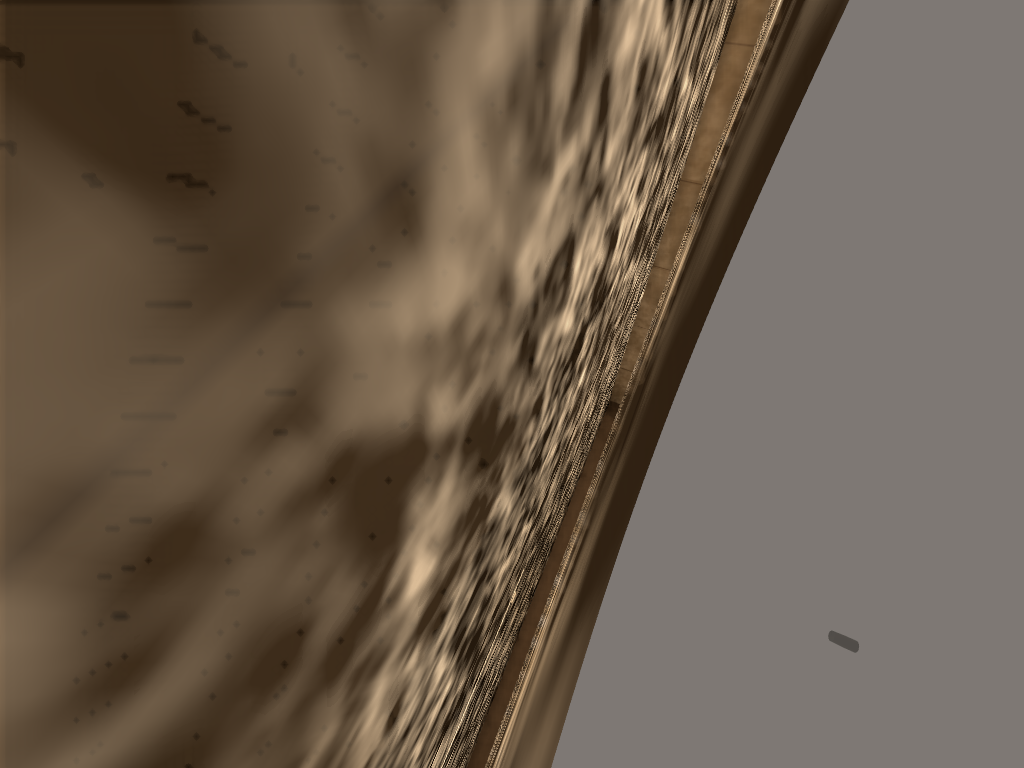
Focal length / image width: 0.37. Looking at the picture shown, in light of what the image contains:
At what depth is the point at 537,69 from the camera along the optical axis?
124 millimetres

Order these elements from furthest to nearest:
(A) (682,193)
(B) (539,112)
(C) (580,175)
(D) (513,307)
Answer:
(A) (682,193) → (C) (580,175) → (D) (513,307) → (B) (539,112)

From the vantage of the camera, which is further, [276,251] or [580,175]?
[580,175]

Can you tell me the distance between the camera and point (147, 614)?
66mm

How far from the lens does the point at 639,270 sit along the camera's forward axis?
852 millimetres

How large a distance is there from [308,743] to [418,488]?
9.3cm

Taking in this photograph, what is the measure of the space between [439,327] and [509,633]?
3.746 feet

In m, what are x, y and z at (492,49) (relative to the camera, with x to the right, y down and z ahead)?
(-0.005, -0.082, 0.099)

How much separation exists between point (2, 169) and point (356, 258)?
4.7 centimetres

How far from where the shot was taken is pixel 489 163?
0.117 meters

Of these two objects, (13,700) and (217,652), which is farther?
(217,652)

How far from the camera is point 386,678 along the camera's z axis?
198 millimetres

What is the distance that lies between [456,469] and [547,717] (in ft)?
0.551

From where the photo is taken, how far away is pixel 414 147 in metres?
0.086

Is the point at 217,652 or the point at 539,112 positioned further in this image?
the point at 539,112

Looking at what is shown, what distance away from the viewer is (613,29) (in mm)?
176

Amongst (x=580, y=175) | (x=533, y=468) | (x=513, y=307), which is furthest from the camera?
(x=533, y=468)

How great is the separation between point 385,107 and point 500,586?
1.729 feet

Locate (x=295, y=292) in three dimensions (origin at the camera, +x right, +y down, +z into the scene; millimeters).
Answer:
(-38, -16, 71)

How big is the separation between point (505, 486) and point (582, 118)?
23.8 cm

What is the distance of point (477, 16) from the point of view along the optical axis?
0.090 m

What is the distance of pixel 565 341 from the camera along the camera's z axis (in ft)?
1.090

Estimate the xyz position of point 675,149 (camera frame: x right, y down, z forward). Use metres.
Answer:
(0.264, -0.379, 0.653)
